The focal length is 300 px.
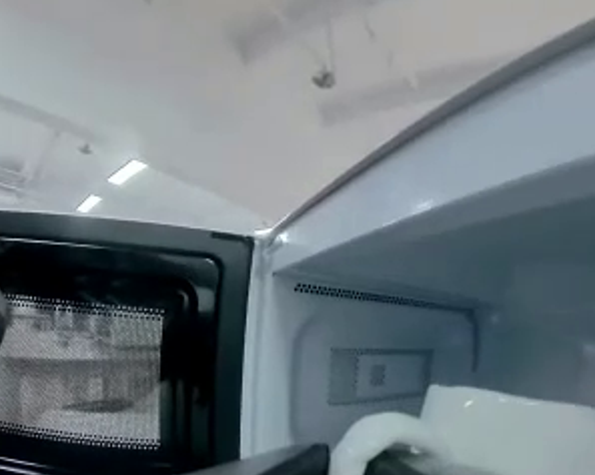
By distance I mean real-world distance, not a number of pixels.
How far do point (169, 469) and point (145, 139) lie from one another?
283.1cm

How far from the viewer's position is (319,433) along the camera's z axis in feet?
0.732

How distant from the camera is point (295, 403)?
0.719ft

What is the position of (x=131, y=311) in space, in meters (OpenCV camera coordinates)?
(-0.131, 0.053, 0.222)

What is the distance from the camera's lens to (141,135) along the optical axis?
98.92 inches

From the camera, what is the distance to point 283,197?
11.998ft

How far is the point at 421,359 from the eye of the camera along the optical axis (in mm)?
299

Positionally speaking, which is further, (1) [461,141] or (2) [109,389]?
(2) [109,389]

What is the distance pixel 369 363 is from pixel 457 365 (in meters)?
0.123

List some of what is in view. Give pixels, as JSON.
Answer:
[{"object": "cup", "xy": [549, 449]}]

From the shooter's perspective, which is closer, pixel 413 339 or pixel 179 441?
pixel 179 441

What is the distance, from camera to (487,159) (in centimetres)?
7.1

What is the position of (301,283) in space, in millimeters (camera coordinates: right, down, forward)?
(3, 36, 238)

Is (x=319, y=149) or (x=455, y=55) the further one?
(x=319, y=149)

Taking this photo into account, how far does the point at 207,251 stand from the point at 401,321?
199 millimetres

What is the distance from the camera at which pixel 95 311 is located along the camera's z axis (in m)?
0.217

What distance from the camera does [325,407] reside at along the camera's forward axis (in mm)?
235

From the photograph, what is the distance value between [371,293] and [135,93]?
2.942 m
